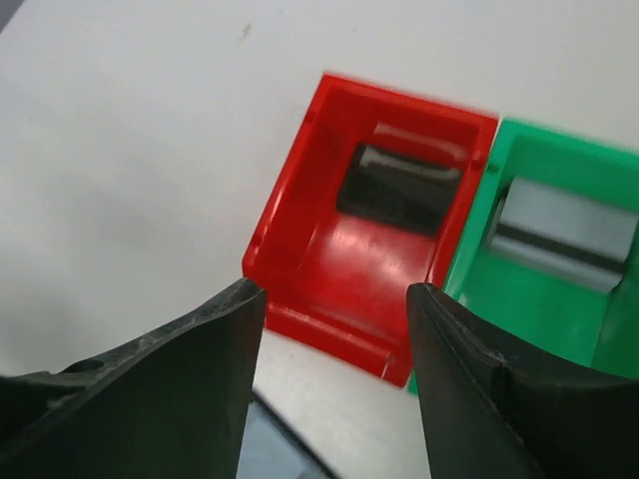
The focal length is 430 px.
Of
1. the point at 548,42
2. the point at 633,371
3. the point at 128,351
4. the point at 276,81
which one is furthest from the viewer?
the point at 276,81

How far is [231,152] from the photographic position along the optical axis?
0.385 meters

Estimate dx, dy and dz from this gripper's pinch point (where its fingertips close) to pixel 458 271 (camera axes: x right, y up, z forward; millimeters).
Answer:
(74, -1, 90)

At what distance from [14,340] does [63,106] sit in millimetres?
231

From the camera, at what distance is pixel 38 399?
45 millimetres

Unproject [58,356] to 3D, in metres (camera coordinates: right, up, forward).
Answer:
(-0.226, -0.102, 0.383)

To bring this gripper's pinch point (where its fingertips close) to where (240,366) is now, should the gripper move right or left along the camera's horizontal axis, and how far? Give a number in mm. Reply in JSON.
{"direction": "left", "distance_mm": 27}

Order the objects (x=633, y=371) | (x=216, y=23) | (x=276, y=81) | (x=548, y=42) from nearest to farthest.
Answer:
(x=633, y=371) < (x=548, y=42) < (x=276, y=81) < (x=216, y=23)

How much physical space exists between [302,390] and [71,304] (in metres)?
0.224

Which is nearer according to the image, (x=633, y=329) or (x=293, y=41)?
(x=633, y=329)

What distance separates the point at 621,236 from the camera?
0.273 meters

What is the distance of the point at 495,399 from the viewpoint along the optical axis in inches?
2.64

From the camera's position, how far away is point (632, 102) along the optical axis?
309mm

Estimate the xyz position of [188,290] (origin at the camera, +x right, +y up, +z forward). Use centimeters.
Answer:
(-10.9, -4.3, 36.5)

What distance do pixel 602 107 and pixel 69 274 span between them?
1.536 feet

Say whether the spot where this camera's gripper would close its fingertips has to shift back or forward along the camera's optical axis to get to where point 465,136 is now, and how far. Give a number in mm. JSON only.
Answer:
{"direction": "forward", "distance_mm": 121}

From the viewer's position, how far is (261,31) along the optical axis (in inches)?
16.00

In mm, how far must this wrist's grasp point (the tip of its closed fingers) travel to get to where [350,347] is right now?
142

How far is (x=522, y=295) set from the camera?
0.295m

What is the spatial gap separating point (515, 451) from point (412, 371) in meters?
0.217

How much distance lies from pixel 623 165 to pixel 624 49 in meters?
0.152

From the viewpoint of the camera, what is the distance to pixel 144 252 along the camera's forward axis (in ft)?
1.260

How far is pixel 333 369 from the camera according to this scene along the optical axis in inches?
12.67

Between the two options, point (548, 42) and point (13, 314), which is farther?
point (13, 314)

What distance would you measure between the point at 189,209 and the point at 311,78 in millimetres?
158

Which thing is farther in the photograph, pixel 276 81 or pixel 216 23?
pixel 216 23

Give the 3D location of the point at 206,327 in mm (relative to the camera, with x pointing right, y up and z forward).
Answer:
(-25, -20, 99)
